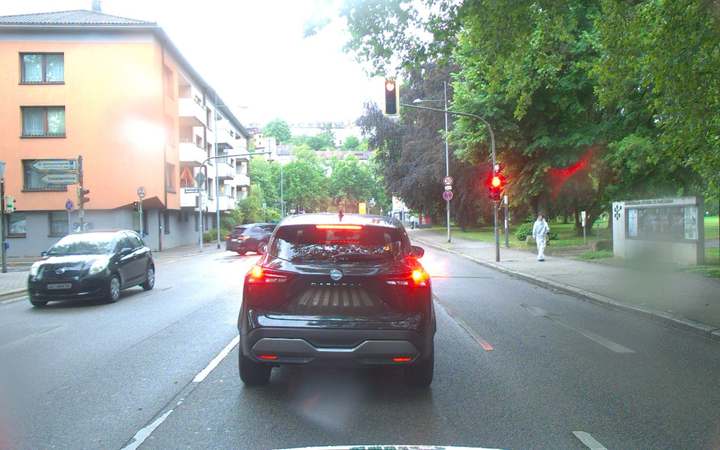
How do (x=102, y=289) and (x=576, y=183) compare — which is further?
(x=576, y=183)

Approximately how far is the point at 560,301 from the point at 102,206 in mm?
27873

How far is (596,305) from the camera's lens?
11732 mm

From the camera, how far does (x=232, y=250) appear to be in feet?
95.8

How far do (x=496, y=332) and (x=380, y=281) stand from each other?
14.0 ft

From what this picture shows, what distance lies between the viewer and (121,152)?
3324 cm

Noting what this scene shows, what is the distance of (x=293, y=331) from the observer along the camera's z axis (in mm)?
5059

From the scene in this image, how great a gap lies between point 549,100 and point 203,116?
23267 mm

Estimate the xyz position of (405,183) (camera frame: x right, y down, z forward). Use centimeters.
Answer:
(349, -317, 5382)

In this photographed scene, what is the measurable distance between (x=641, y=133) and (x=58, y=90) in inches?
1191

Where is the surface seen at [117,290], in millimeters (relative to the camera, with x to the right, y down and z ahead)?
(-5218, 1382, 12732)

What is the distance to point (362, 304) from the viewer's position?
513 centimetres

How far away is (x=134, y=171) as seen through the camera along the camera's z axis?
33.3 m

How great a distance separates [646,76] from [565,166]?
18643 millimetres

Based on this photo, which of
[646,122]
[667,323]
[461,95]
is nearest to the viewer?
[667,323]

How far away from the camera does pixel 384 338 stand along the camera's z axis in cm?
508

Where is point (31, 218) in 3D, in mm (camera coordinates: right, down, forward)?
(-18273, -139, 33103)

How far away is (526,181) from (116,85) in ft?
78.5

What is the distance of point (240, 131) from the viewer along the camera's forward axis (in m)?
68.7

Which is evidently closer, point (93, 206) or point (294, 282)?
point (294, 282)

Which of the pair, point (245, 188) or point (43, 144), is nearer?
point (43, 144)

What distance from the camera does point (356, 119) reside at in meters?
63.9

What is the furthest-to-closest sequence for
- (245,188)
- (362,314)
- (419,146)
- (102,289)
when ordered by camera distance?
(245,188)
(419,146)
(102,289)
(362,314)
